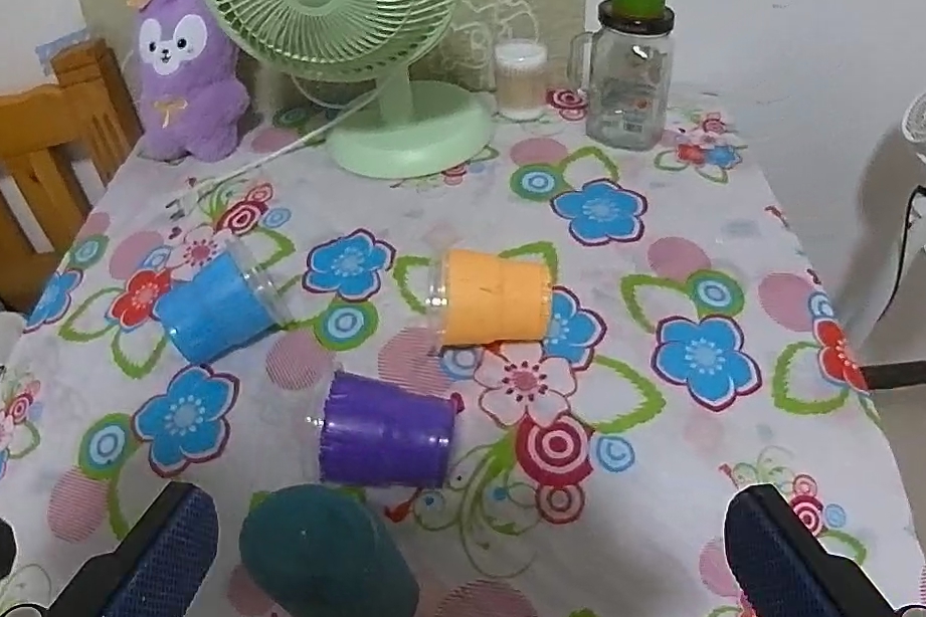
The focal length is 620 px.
**Question:** To move the view from the orange cup located at x=483, y=299 over to the blue cup located at x=225, y=309, should the frame pan left or right?
[A] right
[B] left
**Answer:** B

**Question:** If you cut the picture in two and binned the half without the blue cup located at x=225, y=309, which half, right or left, did you bin?
[A] right
[B] left
**Answer:** A

